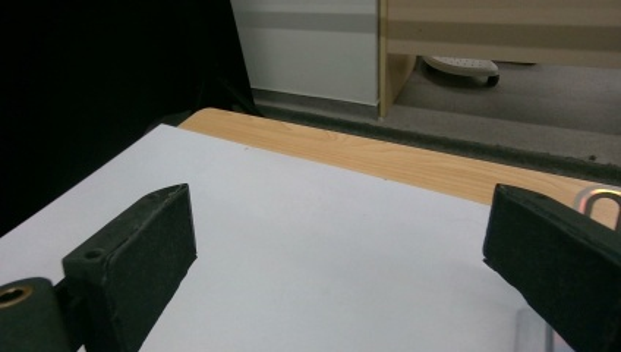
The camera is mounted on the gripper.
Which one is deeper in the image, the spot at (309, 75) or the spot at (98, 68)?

the spot at (309, 75)

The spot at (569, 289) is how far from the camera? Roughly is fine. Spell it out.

seven centimetres

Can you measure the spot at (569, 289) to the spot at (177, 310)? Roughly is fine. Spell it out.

thirty centimetres

